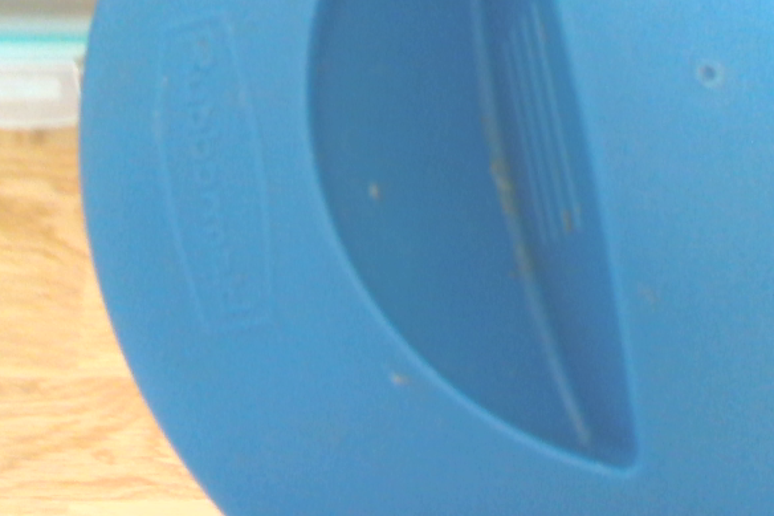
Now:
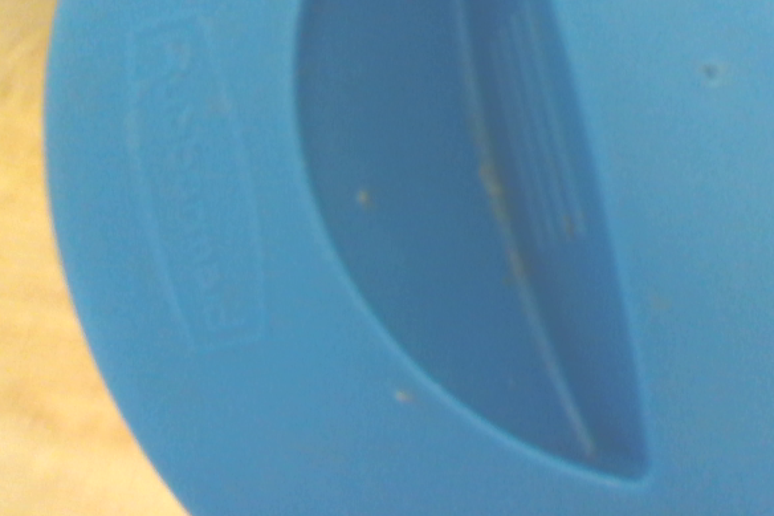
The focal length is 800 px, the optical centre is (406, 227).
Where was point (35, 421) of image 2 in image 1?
out of view
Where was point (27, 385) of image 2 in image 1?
out of view
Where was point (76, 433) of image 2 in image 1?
out of view
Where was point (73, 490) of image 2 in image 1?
out of view
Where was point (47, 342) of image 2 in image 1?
out of view
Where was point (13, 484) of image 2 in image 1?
out of view
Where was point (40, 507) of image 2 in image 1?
out of view
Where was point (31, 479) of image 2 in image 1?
out of view
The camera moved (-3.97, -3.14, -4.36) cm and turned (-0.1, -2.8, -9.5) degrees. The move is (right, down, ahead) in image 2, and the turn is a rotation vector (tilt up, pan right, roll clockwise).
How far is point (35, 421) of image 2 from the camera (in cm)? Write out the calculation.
Same point in image 1: out of view, so can't triangulate
Depth by eye ≈ 39.3 cm
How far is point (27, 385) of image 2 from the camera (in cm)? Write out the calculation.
Same point in image 1: out of view, so can't triangulate
Depth by eye ≈ 39.5 cm
